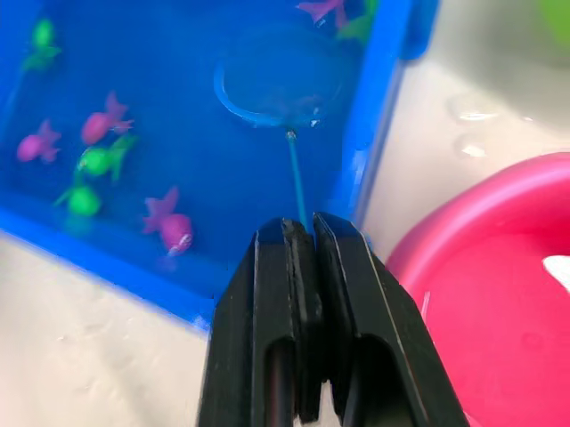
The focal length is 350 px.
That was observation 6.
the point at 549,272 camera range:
0.15 m
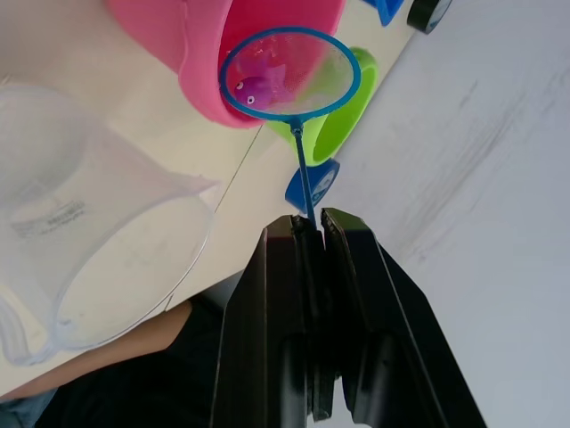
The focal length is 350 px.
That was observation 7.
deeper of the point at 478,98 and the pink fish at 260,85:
The point at 478,98
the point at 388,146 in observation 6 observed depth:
0.19 m
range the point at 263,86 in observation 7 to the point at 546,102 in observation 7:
0.70 m
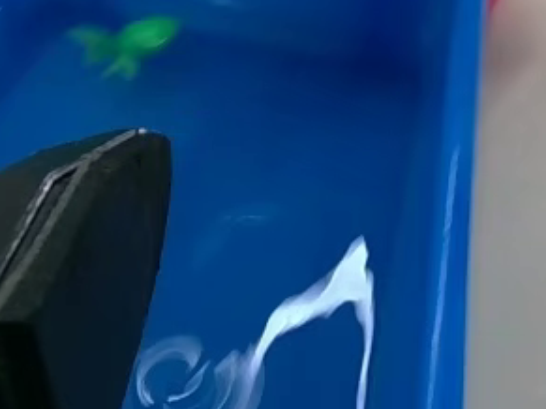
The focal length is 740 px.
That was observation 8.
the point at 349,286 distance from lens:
0.25 m
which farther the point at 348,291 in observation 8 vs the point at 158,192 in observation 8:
The point at 348,291 in observation 8
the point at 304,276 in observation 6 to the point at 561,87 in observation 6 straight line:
0.18 m
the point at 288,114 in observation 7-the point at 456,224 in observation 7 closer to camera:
The point at 288,114 in observation 7
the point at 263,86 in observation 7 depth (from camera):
0.18 m
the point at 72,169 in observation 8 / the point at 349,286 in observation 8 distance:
0.18 m
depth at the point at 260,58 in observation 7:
0.18 m
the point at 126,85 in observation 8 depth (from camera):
0.31 m
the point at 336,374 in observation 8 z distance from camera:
0.23 m
